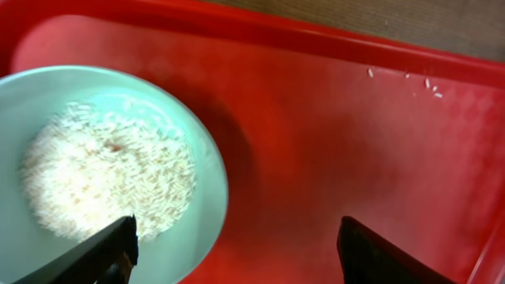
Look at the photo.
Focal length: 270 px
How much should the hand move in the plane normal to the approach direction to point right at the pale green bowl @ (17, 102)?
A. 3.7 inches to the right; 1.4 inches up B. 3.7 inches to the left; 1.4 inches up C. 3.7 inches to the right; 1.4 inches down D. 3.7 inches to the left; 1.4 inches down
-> B.
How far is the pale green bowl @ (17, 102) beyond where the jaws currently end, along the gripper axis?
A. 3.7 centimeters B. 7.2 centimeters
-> A.
